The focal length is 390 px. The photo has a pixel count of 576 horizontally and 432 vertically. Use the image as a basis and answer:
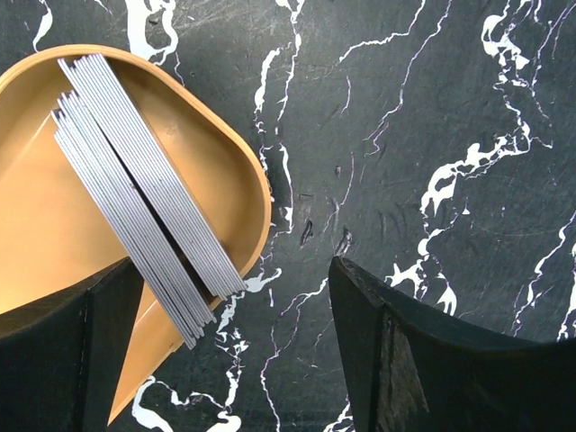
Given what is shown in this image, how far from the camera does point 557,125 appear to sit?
210 millimetres

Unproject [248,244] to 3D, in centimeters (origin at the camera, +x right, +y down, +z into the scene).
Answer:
(-1.6, 1.1, 15.2)

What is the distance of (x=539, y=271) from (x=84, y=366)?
25.0 cm

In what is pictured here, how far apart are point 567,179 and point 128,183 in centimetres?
22.8

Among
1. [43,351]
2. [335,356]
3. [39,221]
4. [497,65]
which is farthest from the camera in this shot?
[335,356]

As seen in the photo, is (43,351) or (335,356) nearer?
(43,351)

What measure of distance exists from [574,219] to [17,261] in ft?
0.961

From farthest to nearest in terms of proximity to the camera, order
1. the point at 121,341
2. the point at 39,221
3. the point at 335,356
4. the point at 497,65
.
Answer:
the point at 335,356 > the point at 497,65 > the point at 39,221 > the point at 121,341

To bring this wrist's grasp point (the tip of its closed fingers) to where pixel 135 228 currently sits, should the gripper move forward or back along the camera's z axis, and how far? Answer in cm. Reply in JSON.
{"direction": "back", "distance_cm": 3.2}

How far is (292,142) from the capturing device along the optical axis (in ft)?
0.588

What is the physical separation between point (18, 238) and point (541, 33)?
0.254 metres

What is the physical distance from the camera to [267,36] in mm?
161

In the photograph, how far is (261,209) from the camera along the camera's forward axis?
5.68 inches

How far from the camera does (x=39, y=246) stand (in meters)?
0.164

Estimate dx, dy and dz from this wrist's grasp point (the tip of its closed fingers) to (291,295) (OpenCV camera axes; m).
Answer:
(0.022, 0.023, 0.061)

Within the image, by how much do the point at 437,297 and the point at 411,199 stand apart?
0.218 ft

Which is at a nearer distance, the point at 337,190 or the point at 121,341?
the point at 121,341

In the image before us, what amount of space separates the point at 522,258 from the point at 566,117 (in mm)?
80

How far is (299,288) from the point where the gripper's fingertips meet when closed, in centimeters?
6.9

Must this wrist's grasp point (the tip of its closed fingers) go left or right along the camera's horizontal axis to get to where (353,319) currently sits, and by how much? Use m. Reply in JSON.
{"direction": "right", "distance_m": 0.040}

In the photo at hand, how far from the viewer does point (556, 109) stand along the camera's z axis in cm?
20.6

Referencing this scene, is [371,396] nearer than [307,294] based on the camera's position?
Yes

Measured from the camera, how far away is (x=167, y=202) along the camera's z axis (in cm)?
11.5

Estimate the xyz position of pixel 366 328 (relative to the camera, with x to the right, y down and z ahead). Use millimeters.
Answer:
(20, 29, 103)

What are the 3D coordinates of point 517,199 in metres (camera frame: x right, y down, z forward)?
(0.123, -0.009, 0.220)

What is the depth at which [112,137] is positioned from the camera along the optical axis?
0.346ft

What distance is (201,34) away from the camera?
15.4 centimetres
